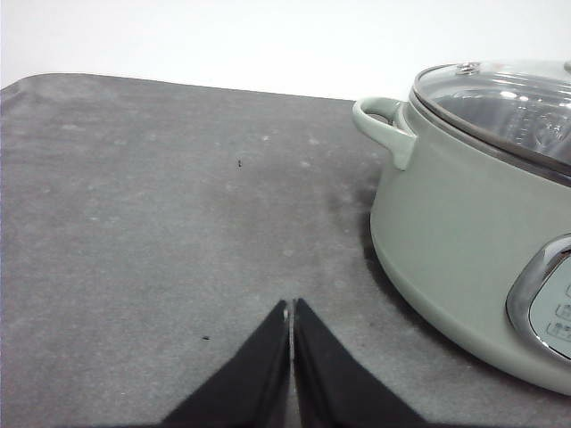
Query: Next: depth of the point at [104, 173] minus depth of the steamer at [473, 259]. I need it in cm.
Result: It's 20 cm farther away.
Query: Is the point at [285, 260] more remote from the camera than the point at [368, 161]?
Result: no
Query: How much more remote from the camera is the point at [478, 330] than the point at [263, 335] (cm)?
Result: It's 13 cm deeper.
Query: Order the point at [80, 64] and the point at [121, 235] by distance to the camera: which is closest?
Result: It's the point at [121, 235].
